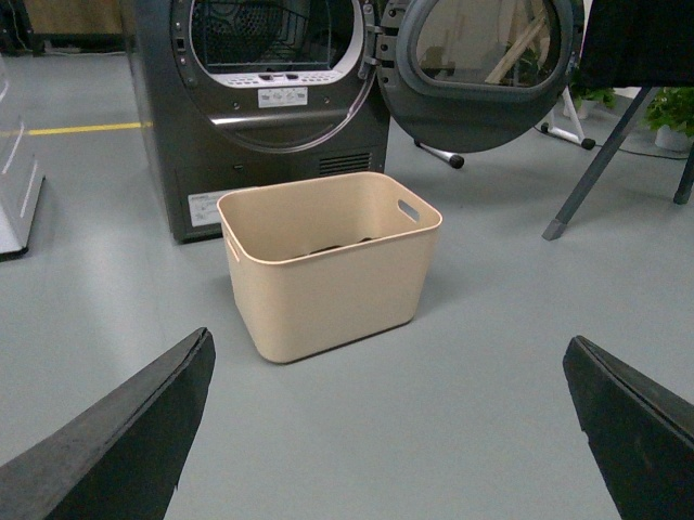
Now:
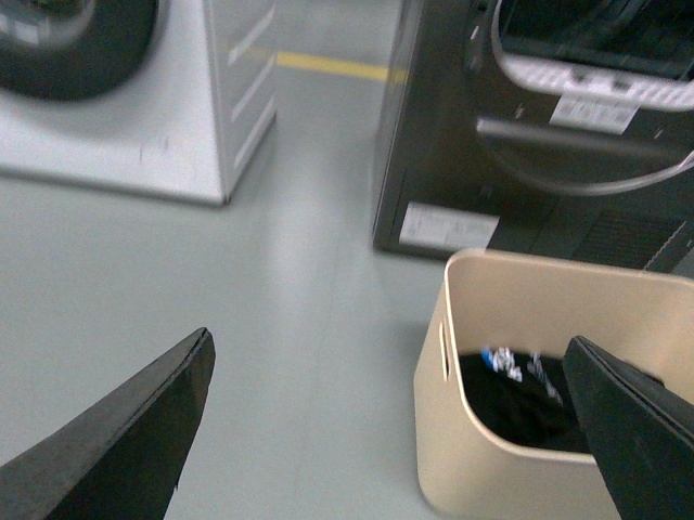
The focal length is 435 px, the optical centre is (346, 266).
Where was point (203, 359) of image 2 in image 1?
on the gripper
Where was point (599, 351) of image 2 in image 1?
on the gripper
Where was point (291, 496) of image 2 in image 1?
out of view
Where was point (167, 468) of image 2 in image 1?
on the gripper
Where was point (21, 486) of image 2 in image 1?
on the gripper
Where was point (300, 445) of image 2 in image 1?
out of view
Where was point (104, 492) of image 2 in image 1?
on the gripper
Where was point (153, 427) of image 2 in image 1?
on the gripper
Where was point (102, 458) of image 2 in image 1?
on the gripper
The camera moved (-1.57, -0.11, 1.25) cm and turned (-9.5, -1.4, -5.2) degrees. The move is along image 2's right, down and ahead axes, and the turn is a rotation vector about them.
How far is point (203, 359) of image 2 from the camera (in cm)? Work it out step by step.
Same point in image 1: it moves with the camera, so can't triangulate
Depth ≈ 9.3 cm
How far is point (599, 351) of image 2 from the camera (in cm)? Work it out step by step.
Same point in image 1: it moves with the camera, so can't triangulate
Depth ≈ 9.0 cm
